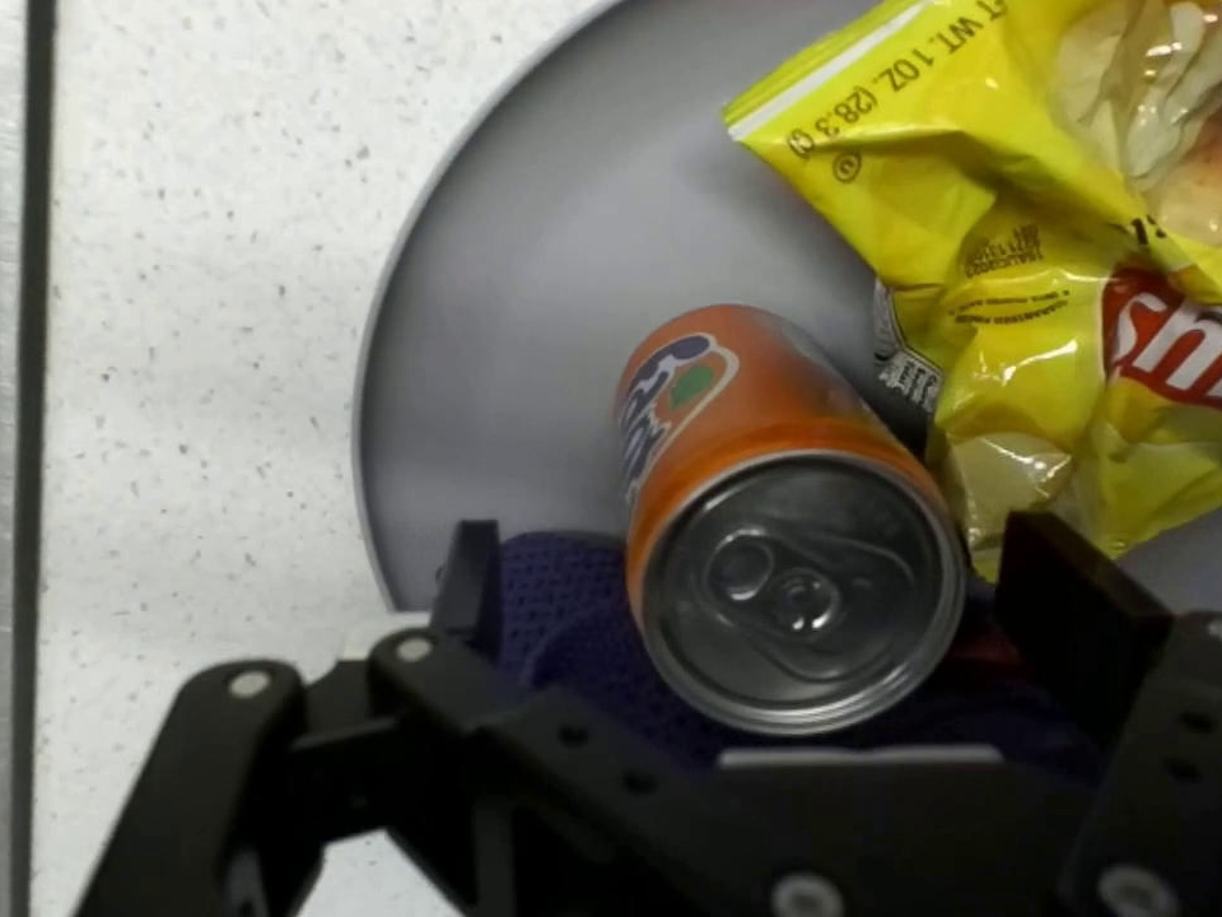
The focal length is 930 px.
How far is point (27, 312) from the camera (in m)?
0.242
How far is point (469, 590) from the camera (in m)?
0.134
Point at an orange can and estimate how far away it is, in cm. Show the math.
Location: (786, 515)
Edge pixels: (629, 526), (950, 513)
Size in pixels = √((950 − 629)² + (526 − 513)²) = 321 px
Physical size ≈ 5.2 cm
Depth = focal length × physical size ÷ size in pixels = 930 × 5.2 ÷ 321 = 15.1 cm
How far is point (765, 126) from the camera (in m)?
0.182
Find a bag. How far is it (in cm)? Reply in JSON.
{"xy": [1064, 288], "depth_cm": 21.0}
